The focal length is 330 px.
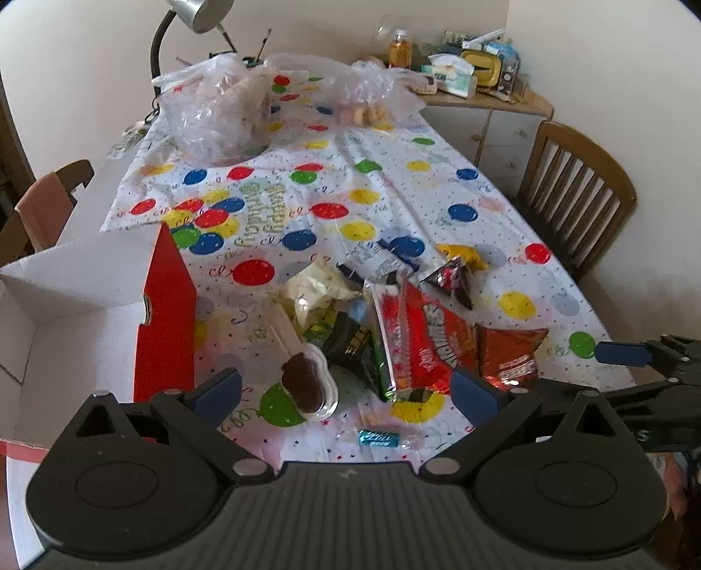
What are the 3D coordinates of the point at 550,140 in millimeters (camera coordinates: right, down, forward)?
(697, -516, 876)

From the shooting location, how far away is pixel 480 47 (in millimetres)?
825

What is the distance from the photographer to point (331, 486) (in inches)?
2.12

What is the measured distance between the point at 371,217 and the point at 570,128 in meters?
0.882

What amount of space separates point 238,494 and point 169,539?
0.017 meters

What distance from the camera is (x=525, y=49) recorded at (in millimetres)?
842

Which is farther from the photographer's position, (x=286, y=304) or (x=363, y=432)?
(x=286, y=304)

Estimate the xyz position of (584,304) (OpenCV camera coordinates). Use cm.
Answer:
(32.0, 1.7, 35.7)

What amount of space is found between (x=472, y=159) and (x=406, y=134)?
1.402ft

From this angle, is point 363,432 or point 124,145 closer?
point 363,432

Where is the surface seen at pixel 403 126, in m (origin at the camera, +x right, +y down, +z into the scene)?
(0.127, -0.373, 0.665)

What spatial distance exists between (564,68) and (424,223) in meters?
0.948

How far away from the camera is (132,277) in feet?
1.023

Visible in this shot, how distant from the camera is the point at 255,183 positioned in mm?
499

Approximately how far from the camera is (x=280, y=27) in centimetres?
73.7

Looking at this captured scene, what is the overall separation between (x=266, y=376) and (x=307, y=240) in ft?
0.614

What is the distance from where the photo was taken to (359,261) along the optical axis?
37.2 centimetres

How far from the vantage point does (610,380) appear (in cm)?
28.8

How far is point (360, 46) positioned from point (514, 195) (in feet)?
2.570

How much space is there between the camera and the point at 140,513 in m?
0.040

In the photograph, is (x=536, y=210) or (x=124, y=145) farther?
(x=536, y=210)

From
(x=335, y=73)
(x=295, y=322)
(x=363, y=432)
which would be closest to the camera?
(x=363, y=432)

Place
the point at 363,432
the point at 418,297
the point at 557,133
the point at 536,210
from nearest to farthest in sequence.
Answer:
the point at 363,432 < the point at 418,297 < the point at 557,133 < the point at 536,210
